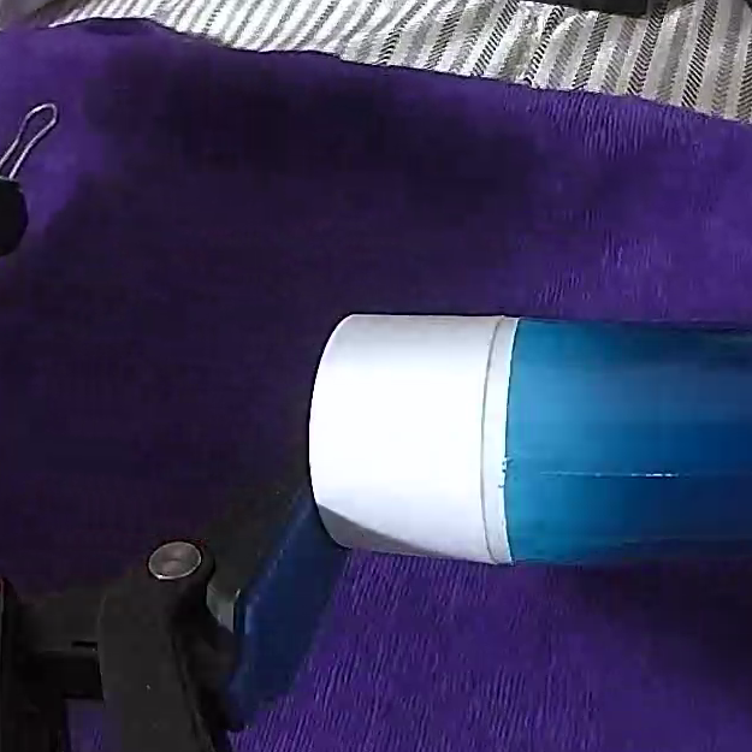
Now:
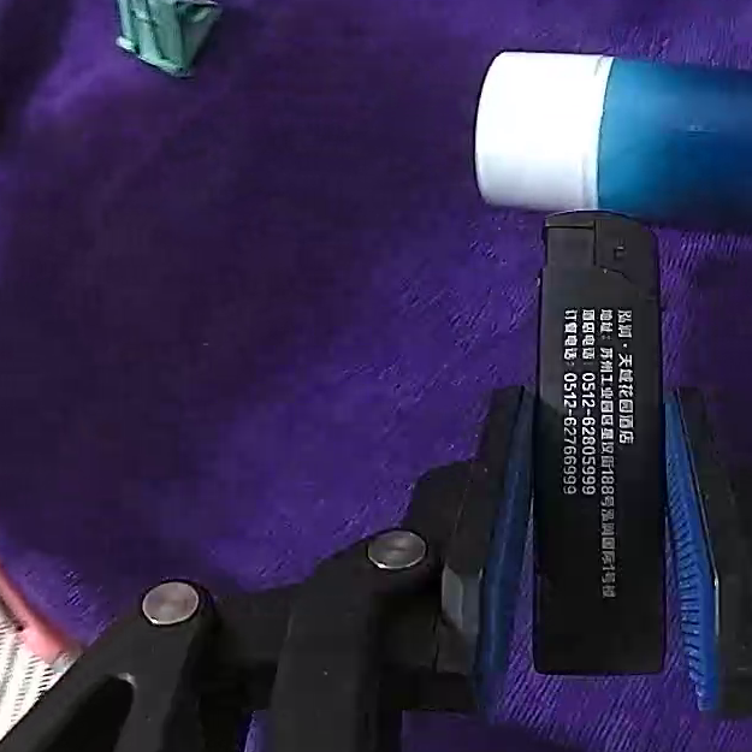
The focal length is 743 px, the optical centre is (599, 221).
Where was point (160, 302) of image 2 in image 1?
[104, 572]
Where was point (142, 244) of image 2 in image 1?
[72, 503]
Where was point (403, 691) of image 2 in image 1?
on the gripper
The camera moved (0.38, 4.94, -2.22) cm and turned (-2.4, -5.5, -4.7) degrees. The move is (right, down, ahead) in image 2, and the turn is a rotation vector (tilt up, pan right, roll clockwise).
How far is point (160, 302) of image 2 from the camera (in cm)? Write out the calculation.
Match in image 1: (104, 572)
Lens distortion: too large to triangulate
Estimated depth ≈ 17.6 cm
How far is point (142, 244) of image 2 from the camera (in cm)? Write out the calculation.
Match in image 1: (72, 503)
Lens distortion: too large to triangulate
Estimated depth ≈ 18.5 cm
